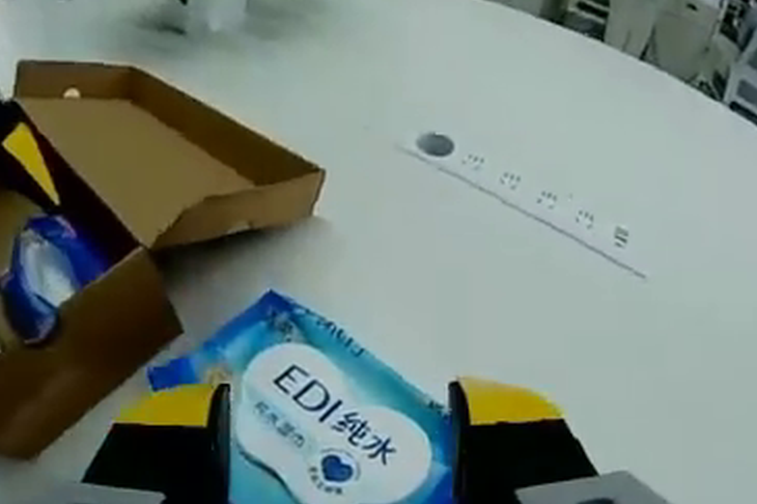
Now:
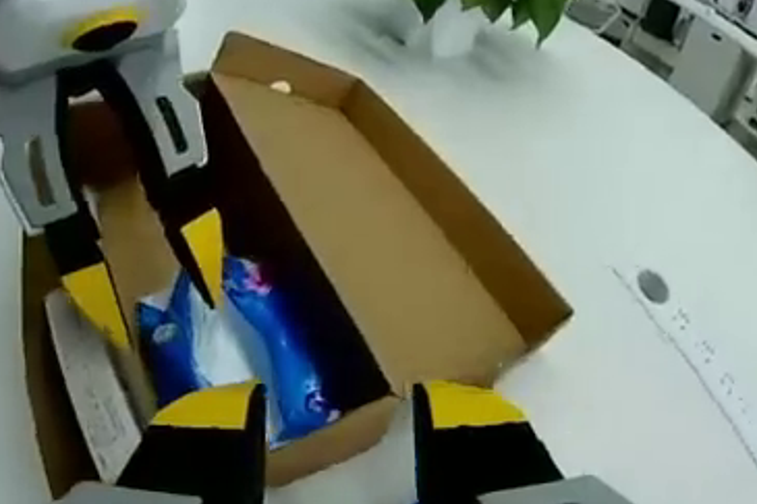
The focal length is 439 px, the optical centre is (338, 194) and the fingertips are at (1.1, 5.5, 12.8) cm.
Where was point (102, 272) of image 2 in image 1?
out of view
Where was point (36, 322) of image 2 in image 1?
out of view
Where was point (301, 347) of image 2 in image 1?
[96, 255]
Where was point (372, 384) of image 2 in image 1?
[131, 248]
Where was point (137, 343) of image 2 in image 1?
[0, 305]
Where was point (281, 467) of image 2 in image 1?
[86, 328]
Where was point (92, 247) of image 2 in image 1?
out of view
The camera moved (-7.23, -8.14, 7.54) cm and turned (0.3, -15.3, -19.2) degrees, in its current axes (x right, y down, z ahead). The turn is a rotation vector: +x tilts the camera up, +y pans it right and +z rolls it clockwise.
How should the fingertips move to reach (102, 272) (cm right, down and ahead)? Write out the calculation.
Match in image 1: out of view, so can't triangulate
Depth by eye ~ 16.2 cm
Right of the camera ~ -9.8 cm
Down from the camera ~ 3.3 cm
Offset = (right, down, depth) - fingertips = (-9.8, 3.3, 16.2) - (1.1, 5.5, 12.8) = (-10.9, -2.2, 3.4) cm
Between the fingers? no
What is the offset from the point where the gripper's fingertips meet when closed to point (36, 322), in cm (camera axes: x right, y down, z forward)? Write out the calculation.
Match in image 1: out of view, so can't triangulate
Depth by eye ~ 18.1 cm
Right of the camera ~ -15.6 cm
Down from the camera ~ 6.6 cm
Offset = (right, down, depth) - fingertips = (-15.6, 6.6, 18.1) - (1.1, 5.5, 12.8) = (-16.7, 1.1, 5.3) cm
Between the fingers? no
